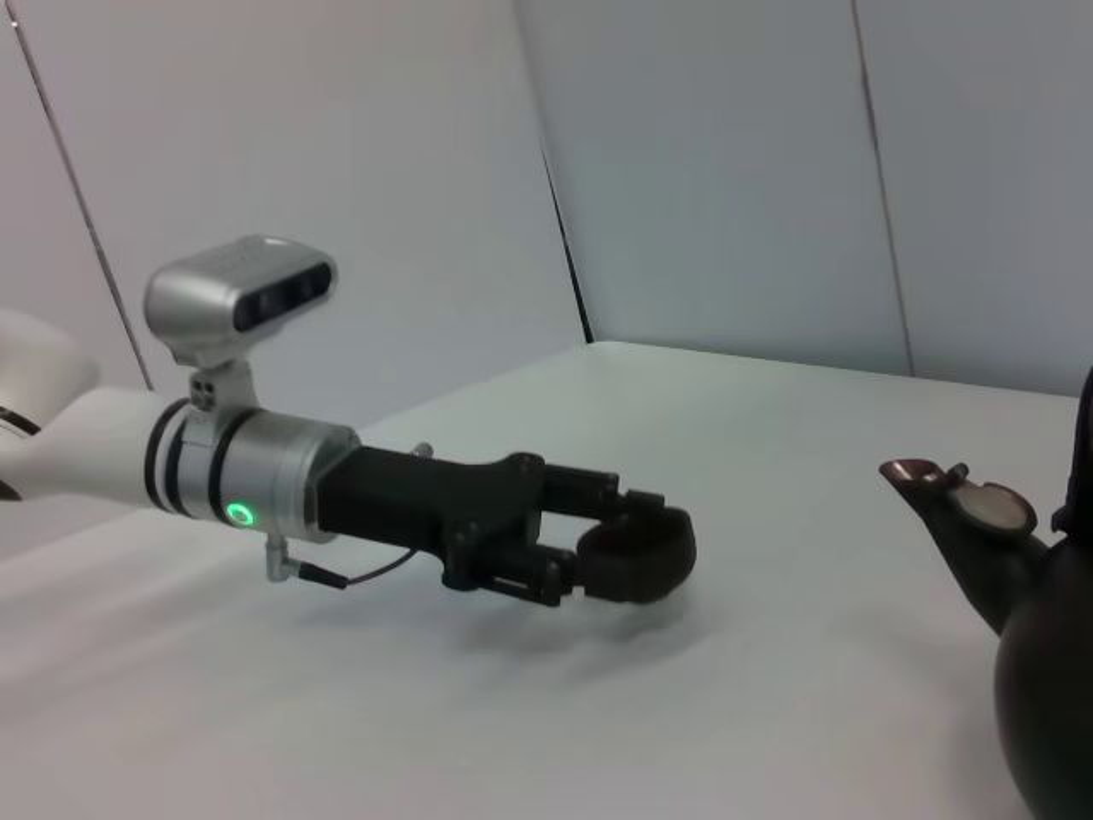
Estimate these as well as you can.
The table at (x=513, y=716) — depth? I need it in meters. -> About 0.41m from the camera.
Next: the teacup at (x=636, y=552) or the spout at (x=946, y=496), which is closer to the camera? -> The spout is in front.
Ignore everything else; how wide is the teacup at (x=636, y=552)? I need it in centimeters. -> Best guess: 5cm.
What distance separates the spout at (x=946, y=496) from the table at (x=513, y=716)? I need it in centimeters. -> Looks like 19cm.
